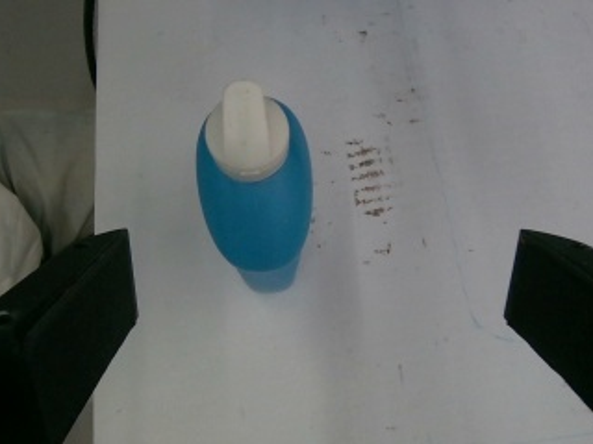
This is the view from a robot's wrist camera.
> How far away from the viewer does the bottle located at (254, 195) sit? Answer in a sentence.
The bottle located at (254, 195) sits about 16.7 centimeters away.
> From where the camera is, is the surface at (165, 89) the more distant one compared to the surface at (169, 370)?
yes
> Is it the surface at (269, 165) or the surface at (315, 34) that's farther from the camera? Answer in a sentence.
That's the surface at (315, 34).
